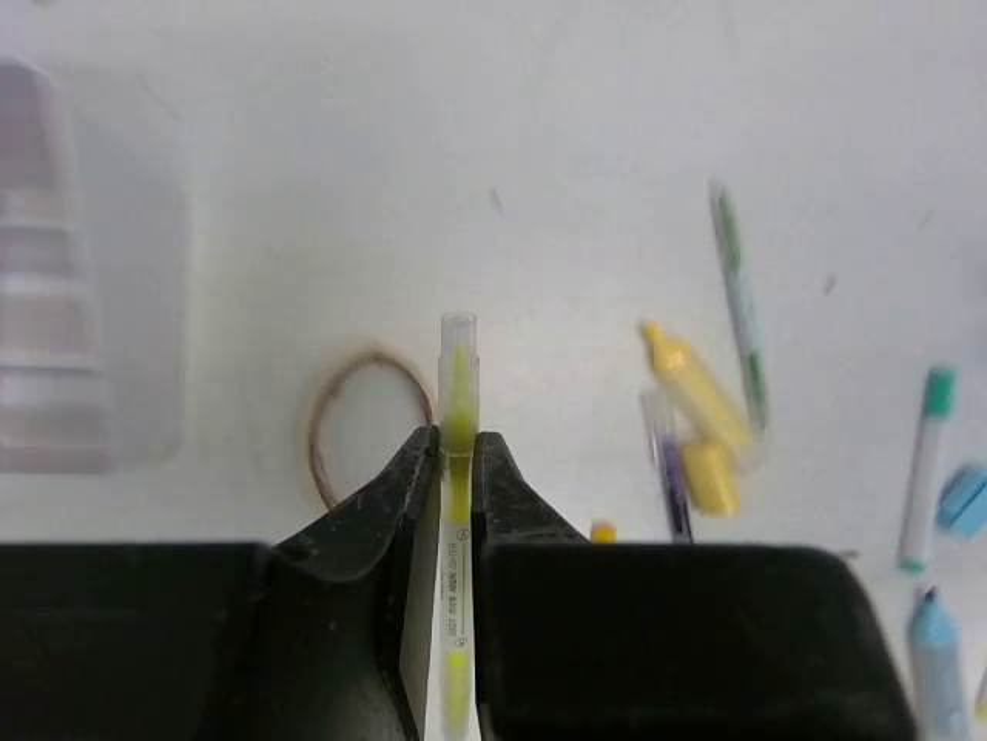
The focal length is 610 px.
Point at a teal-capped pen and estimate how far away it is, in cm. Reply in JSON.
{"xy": [926, 463], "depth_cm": 36.3}
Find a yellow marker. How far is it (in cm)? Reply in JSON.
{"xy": [693, 409], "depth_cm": 34.4}
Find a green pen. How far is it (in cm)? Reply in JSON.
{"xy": [742, 309], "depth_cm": 35.9}
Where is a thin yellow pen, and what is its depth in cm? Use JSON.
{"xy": [457, 386], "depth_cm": 15.6}
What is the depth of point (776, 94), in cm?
36.3
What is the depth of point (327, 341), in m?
0.336
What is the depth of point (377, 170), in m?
0.340
